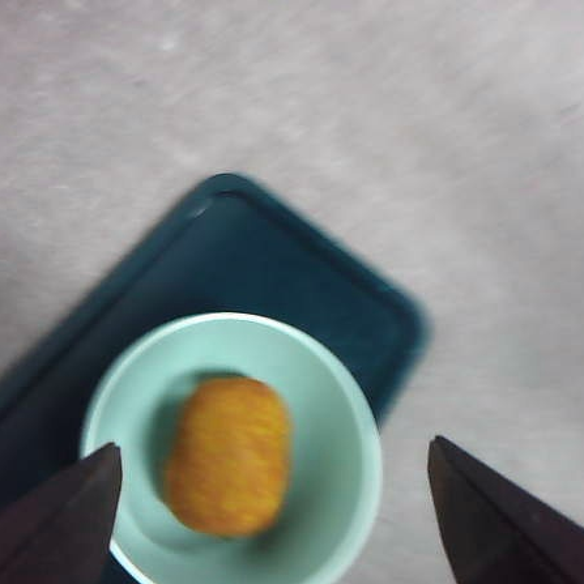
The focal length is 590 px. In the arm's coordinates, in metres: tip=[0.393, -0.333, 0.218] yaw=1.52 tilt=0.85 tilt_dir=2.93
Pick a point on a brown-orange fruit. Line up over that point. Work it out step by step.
Brown-orange fruit: at (227, 457)
Where the gripper would land: (212, 547)
Error right in the image ~ 0.002 m
Error up in the image ~ 0.033 m
Image right, in the arm's axes = (cos(yaw), sin(yaw)) = (cos(1.52), sin(1.52)) = (0.051, 0.999)
Image up, in the arm's axes = (-sin(yaw), cos(yaw)) = (-0.999, 0.051)
Move = error right * image right + error up * image up = 0.002 * (0.051, 0.999) + 0.033 * (-0.999, 0.051) = (-0.033, 0.004) m
Target = tip + move = (0.393, -0.333) + (-0.033, 0.004) = (0.360, -0.329) m
Distance to move = sqrt((-0.033)**2 + 0.004**2) = 0.033 m
Lined up already (within 0.02 m)? 0.033 >= 0.02, so no
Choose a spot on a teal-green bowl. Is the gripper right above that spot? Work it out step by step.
Teal-green bowl: at (335, 524)
Where the gripper would land: (212, 547)
Error right in the image ~ 0.050 m
Error up in the image ~ 0.007 m
Image right, in the arm's axes = (cos(yaw), sin(yaw)) = (cos(1.52), sin(1.52)) = (0.051, 0.999)
Image up, in the arm's axes = (-sin(yaw), cos(yaw)) = (-0.999, 0.051)
Move = error right * image right + error up * image up = 0.050 * (0.051, 0.999) + 0.007 * (-0.999, 0.051) = (-0.004, 0.050) m
Target = tip + move = (0.393, -0.333) + (-0.004, 0.050) = (0.389, -0.283) m
Distance to move = sqrt((-0.004)**2 + 0.050**2) = 0.050 m
Lined up (within 0.02 m)? 0.050 >= 0.02, so no
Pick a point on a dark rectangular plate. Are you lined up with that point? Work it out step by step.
Dark rectangular plate: at (227, 248)
Where the gripper would land: (212, 547)
Error right in the image ~ 0.001 m
Error up in the image ~ 0.160 m
Image right, in the arm's axes = (cos(yaw), sin(yaw)) = (cos(1.52), sin(1.52)) = (0.051, 0.999)
Image up, in the arm's axes = (-sin(yaw), cos(yaw)) = (-0.999, 0.051)
Move = error right * image right + error up * image up = 0.001 * (0.051, 0.999) + 0.160 * (-0.999, 0.051) = (-0.160, 0.009) m
Target = tip + move = (0.393, -0.333) + (-0.160, 0.009) = (0.233, -0.324) m
Distance to move = sqrt((-0.160)**2 + 0.009**2) = 0.160 m
Lined up (within 0.02 m)? 0.160 >= 0.02, so no
